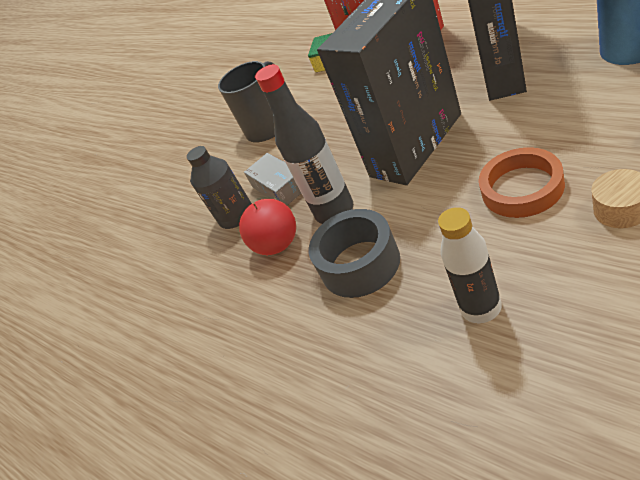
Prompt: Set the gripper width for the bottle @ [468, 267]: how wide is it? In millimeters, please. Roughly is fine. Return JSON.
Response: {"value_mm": 43}

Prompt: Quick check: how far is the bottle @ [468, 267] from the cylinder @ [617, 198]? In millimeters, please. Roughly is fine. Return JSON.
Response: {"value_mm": 203}

